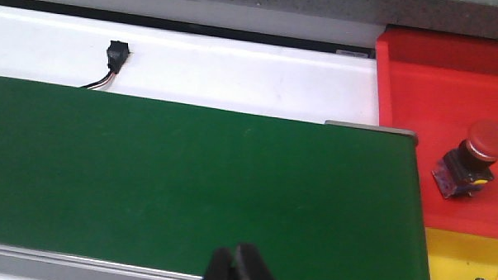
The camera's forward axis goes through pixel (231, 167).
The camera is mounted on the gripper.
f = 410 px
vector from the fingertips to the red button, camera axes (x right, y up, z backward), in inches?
(8.1, 2.4, -8.8)
